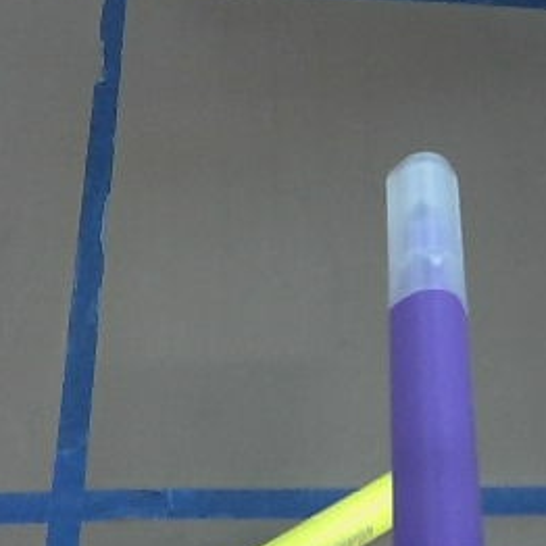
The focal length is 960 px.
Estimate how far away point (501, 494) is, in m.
0.337
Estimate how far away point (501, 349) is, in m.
0.367
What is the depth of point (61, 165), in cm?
37.7
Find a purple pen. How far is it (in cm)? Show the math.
Location: (436, 484)
Opposite edges: (392, 464), (476, 460)
Span in the image = sqrt((476 - 392)**2 + (464 - 460)**2) = 84 px
True span ~ 1.4 cm
Distance from the camera = focal length * true span / span in the image = 960 * 1.4 / 84 = 16.0 cm
